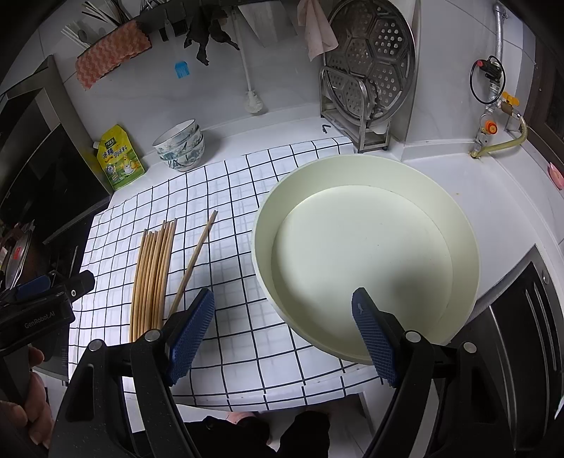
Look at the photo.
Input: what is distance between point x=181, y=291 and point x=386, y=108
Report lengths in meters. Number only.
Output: 0.462
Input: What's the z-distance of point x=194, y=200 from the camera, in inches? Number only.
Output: 16.0
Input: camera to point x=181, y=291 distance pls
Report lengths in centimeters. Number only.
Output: 29.7
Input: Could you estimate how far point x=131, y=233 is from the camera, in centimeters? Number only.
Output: 38.5
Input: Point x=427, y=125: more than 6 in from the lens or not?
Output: Yes.
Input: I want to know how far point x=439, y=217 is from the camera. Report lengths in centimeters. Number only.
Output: 27.1
